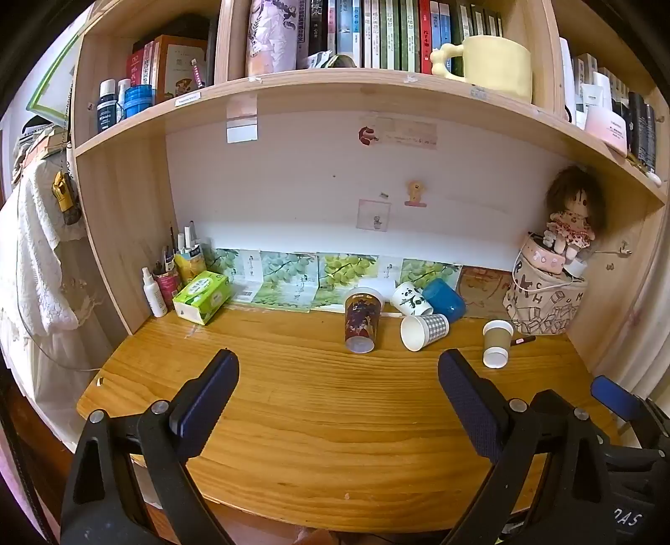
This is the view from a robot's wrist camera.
<question>The panda cup at (411, 299) or the brown paper cup at (497, 343): which one is nearer the camera?</question>
<answer>the brown paper cup</answer>
<question>what's the real distance the green tissue box at (202, 296) to the pen at (522, 341)
(Unit: centimeters) Round it. Say it as you would aloud.</question>
<answer>seventy-five centimetres</answer>
<question>What width must the gripper clear to close on the grey checked paper cup at (424, 330)? (Unit: centimeters) Round it. Say it as you would aloud.</question>
<answer>six centimetres</answer>
